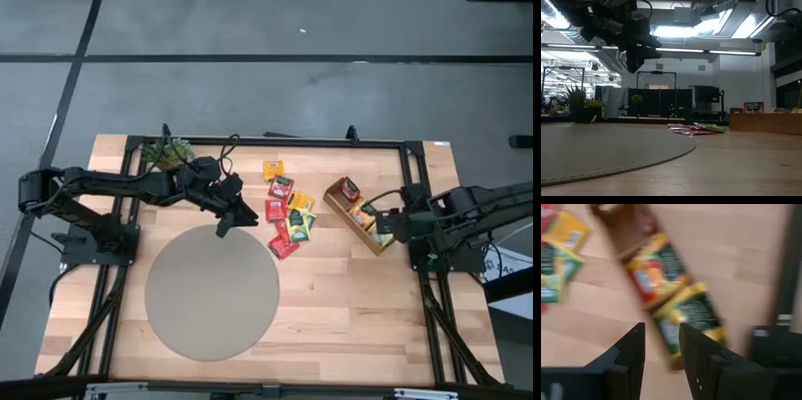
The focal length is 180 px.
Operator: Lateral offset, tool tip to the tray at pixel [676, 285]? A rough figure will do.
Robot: Right by 2 cm.
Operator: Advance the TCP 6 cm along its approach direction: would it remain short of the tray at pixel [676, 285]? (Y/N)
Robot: Y.
